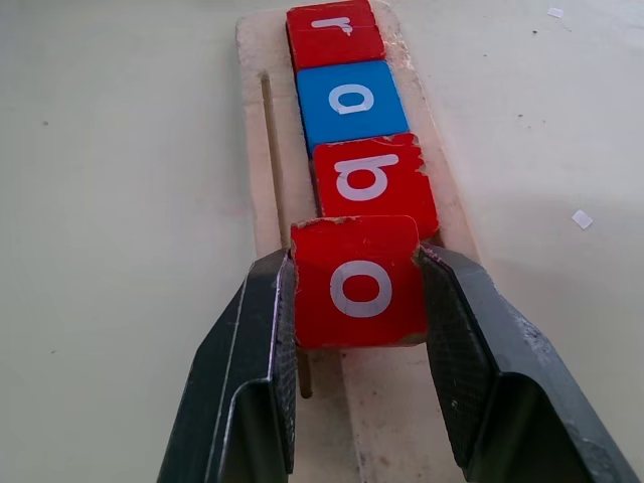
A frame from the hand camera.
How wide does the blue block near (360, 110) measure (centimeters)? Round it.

Around 3 centimeters across.

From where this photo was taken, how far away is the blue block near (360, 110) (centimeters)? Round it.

Depth: 12 centimeters.

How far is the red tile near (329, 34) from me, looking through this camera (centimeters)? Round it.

Roughly 13 centimeters from the viewpoint.

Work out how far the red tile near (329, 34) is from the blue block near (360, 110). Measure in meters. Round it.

Estimated: 0.03 meters.

